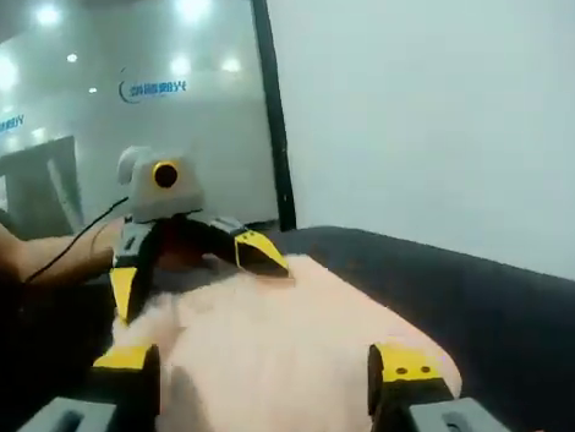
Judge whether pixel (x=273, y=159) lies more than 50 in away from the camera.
nope
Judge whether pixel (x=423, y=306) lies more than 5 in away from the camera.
yep
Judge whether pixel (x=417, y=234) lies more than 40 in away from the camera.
nope
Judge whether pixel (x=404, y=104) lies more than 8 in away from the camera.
yep
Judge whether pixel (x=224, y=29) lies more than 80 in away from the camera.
nope
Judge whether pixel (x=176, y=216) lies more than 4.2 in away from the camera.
yep
